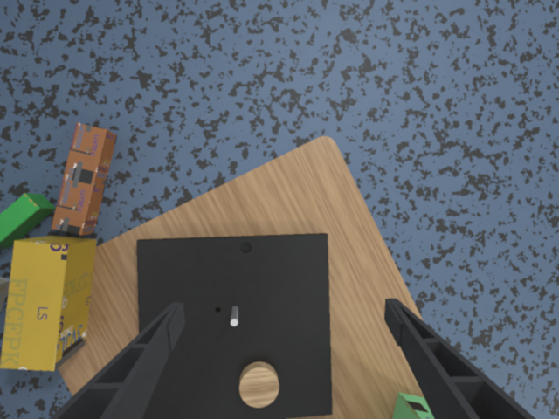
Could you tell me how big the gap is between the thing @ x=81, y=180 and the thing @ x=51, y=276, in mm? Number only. 6
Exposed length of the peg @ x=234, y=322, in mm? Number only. 46
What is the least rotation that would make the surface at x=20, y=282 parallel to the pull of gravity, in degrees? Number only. 90
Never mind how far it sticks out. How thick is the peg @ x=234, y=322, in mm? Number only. 7
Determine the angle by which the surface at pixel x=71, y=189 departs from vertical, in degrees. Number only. 90
